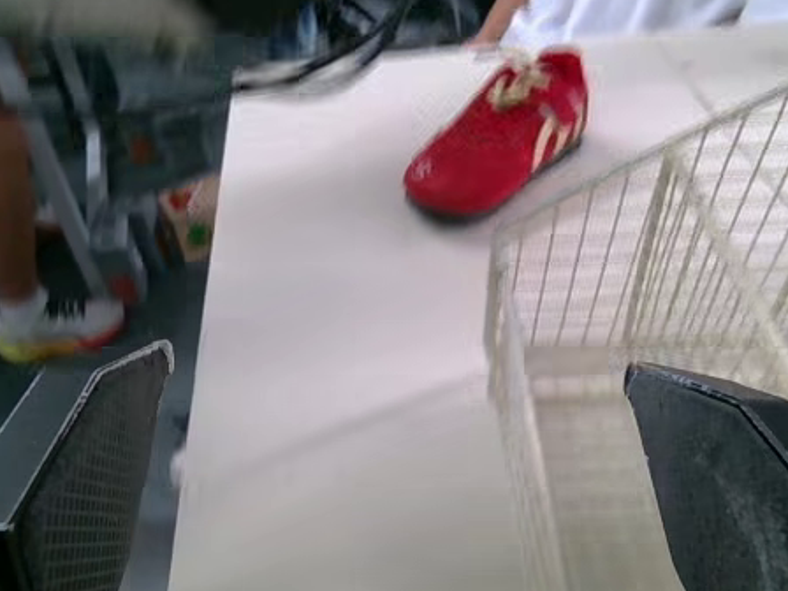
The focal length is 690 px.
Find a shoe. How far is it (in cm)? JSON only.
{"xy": [525, 118], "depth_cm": 44.1}
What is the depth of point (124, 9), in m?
0.29
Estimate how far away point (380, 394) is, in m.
0.35
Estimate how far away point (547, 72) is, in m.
0.46
